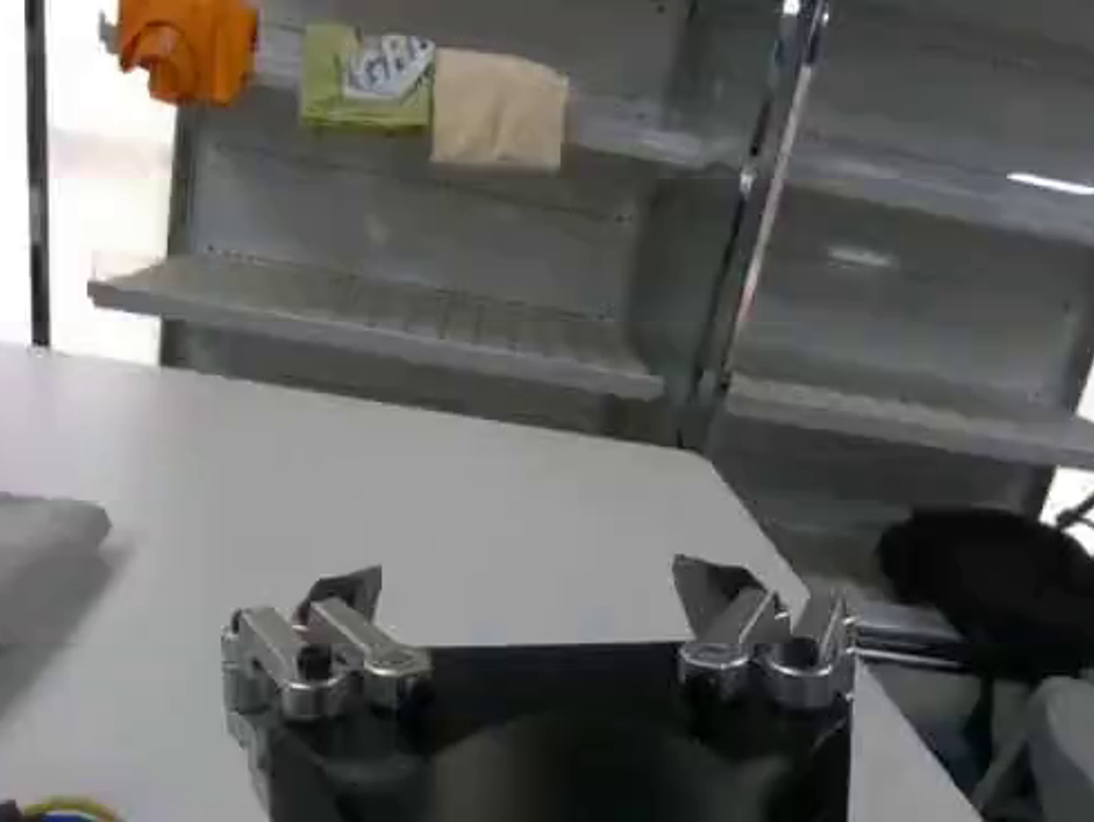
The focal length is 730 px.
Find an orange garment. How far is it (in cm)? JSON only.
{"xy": [186, 39], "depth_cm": 98.0}
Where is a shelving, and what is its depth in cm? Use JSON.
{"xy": [429, 327], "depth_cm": 119.7}
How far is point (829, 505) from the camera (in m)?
1.66
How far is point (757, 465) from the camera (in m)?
1.62
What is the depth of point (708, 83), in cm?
120.9
